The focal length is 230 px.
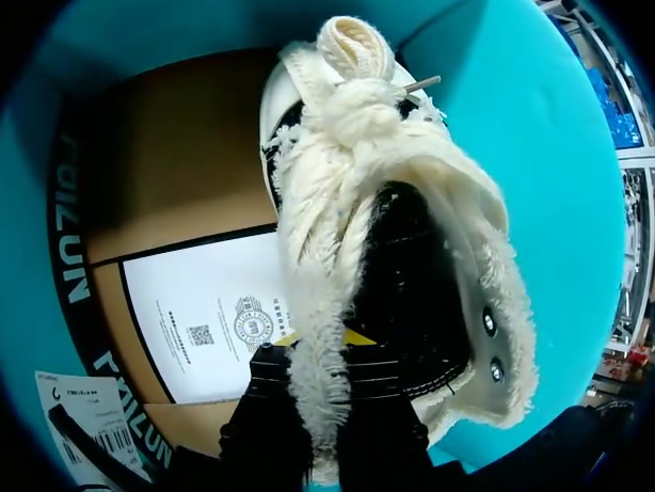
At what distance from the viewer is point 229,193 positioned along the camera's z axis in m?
0.124

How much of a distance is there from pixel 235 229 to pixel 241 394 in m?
0.118

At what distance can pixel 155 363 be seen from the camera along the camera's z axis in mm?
111

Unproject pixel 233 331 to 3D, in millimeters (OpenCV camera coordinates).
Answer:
(-60, 55, 129)

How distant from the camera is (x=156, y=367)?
0.111 m

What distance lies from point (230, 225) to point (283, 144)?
0.071 m

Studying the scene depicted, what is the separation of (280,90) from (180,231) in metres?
0.097

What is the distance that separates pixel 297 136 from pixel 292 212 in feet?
0.090

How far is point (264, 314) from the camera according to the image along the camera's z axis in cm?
13.4

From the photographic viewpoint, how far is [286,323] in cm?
13.8

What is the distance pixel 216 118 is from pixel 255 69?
0.048 m

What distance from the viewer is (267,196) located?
0.428 ft

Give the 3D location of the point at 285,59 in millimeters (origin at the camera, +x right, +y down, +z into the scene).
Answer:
(-17, -76, 68)

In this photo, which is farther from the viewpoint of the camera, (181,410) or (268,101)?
(181,410)

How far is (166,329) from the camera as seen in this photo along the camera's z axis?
0.115 metres

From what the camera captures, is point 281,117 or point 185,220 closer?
point 281,117

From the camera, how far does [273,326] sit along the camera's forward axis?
13.6cm

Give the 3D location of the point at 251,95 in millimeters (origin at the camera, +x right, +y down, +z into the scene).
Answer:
(-51, -100, 120)

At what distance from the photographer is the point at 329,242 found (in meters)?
0.065

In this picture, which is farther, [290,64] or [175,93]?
[175,93]

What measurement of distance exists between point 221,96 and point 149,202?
83 mm
